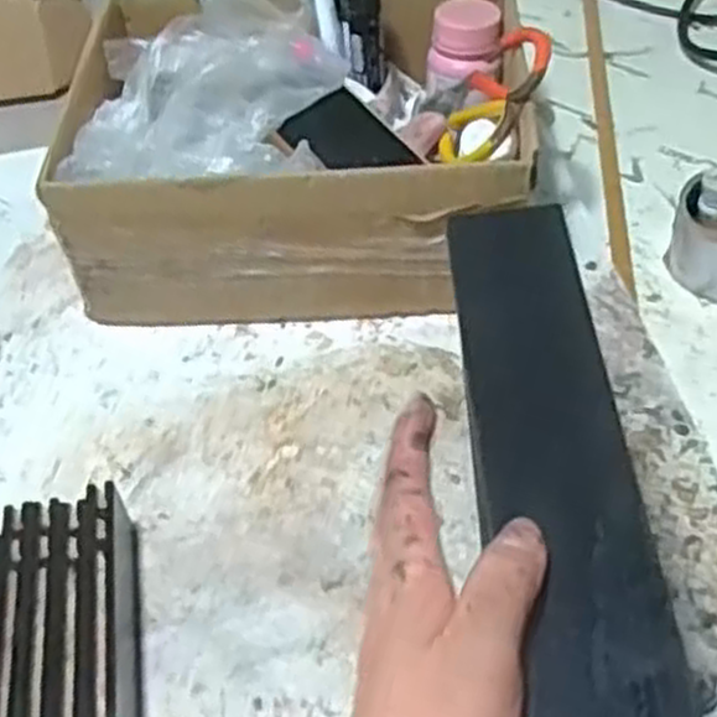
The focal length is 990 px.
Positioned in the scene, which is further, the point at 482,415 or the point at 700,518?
the point at 700,518

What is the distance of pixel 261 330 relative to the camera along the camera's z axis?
692 mm

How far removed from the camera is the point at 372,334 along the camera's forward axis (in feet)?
2.230

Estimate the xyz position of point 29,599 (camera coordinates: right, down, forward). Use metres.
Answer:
(-0.169, 0.124, 0.504)

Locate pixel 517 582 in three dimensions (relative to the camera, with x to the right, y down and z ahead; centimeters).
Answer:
(4.5, 6.3, 27.9)

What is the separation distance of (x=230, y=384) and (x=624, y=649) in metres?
0.415

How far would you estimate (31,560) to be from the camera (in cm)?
52.2

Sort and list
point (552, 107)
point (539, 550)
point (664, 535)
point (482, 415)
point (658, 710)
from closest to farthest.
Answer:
point (658, 710) → point (539, 550) → point (482, 415) → point (664, 535) → point (552, 107)

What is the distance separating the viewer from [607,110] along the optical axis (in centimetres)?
85.5

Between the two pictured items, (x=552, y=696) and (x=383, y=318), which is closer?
(x=552, y=696)

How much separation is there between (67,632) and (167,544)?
100 millimetres

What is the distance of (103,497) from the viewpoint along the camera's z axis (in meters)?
0.544

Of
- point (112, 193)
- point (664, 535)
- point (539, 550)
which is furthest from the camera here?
point (112, 193)

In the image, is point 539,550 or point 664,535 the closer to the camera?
point 539,550

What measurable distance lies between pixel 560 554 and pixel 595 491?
1.18 inches

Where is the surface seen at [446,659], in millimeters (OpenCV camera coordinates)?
(24, 81, 267)

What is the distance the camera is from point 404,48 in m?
0.789

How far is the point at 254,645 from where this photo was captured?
53.0cm

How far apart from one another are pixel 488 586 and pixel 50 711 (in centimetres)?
27.6

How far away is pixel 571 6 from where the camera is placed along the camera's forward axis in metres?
0.979

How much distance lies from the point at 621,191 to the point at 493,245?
0.414 metres

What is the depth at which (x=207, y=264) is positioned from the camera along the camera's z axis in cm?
65.1

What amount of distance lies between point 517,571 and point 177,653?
30.0cm
